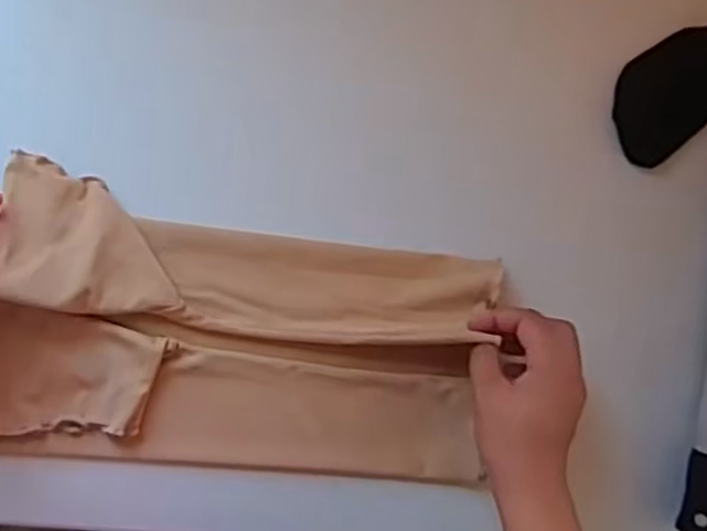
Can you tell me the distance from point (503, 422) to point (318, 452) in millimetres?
133

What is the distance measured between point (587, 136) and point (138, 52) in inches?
14.03

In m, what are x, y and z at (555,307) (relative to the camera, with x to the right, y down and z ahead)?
(0.151, 0.035, 0.640)

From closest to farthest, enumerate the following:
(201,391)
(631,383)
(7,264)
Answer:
(7,264)
(201,391)
(631,383)

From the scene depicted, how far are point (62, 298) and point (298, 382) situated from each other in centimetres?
17.7

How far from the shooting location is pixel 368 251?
1.918 ft

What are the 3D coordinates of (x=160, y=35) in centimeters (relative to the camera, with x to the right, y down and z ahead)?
(-16.1, -18.6, 63.6)

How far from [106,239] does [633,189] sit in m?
0.39

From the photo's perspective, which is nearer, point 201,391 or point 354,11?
point 201,391

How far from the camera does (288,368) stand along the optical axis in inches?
21.74

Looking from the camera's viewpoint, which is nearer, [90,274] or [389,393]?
[90,274]

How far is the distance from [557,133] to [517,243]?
8.7 centimetres

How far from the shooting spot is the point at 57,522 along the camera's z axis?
59.3 centimetres

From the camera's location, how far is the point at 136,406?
20.31 inches

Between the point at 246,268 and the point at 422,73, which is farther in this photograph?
the point at 422,73

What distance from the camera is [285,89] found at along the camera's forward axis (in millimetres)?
670

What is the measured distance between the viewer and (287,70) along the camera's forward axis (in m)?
0.67

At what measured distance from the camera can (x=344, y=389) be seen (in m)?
0.56

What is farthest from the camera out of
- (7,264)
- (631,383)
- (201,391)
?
(631,383)

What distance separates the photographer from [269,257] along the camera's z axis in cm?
56.0

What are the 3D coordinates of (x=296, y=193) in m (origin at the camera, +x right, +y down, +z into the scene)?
(-0.054, -0.061, 0.690)

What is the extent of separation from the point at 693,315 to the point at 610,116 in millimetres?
159

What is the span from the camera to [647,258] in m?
0.62
